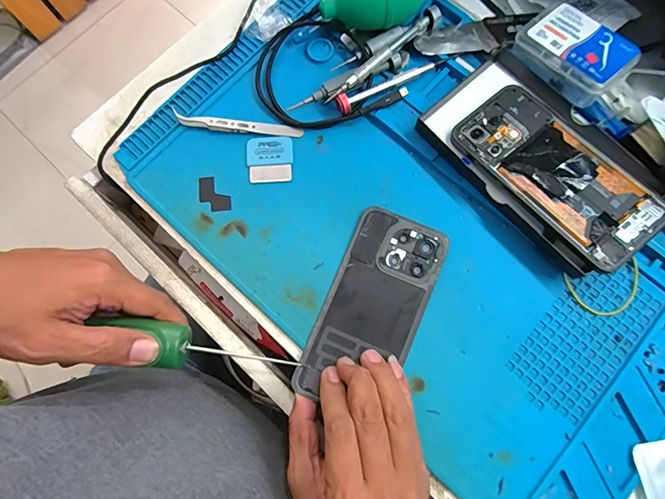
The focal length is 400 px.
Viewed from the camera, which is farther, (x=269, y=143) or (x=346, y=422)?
(x=269, y=143)

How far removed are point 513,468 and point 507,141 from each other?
24.9 centimetres

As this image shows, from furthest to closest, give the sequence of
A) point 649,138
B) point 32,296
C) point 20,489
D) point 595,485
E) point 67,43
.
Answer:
1. point 67,43
2. point 649,138
3. point 595,485
4. point 32,296
5. point 20,489

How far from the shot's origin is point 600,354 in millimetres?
307

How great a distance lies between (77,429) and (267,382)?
13.3 centimetres

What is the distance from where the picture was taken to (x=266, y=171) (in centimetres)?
34.1

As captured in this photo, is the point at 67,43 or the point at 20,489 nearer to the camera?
the point at 20,489

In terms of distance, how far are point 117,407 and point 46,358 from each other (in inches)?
2.44

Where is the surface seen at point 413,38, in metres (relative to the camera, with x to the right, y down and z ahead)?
(0.073, -0.188, 0.353)

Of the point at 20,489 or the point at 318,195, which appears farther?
the point at 318,195

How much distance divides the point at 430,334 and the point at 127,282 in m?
0.23

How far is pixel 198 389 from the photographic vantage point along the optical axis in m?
0.36

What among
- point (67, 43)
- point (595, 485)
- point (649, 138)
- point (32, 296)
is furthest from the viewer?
point (67, 43)

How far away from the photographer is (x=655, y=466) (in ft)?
0.94

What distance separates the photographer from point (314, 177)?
1.123 ft

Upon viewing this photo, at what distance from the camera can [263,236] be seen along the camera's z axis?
1.087 ft

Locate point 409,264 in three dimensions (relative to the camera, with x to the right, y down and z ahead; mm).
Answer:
(62, 12, 321)

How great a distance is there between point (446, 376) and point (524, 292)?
0.303 feet

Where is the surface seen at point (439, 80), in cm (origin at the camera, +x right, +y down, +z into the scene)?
(9.6, -15.1, 35.6)

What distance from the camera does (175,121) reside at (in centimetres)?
35.5

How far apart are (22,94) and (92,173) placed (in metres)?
1.26

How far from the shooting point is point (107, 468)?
0.24 metres

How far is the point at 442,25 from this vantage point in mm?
363
